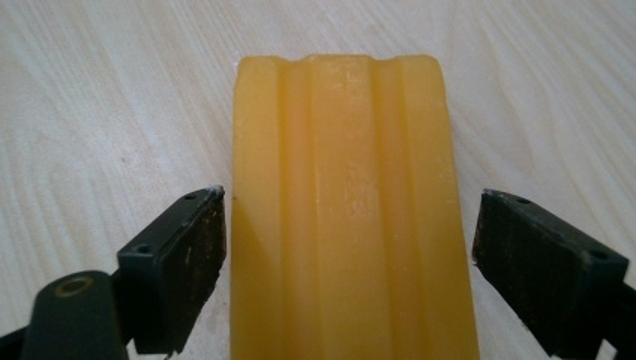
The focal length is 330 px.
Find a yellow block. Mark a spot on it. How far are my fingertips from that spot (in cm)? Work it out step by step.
Where the fingertips would meet: at (343, 198), depth ≈ 11.2 cm
Yellow block: at (348, 218), depth ≈ 10.2 cm
Forward = object depth − fingertip depth = 10.2 − 11.2 = -1.0 cm
Right of the fingertips ≈ 0.1 cm
Down from the fingertips ≈ 0.5 cm
Straight-line distance = √(forward² + right² + down²) = √((-1.0)² + 0.1² + 0.5²) = 1.1 cm
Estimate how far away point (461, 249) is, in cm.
8.6
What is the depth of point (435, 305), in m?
0.10
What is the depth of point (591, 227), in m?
0.13
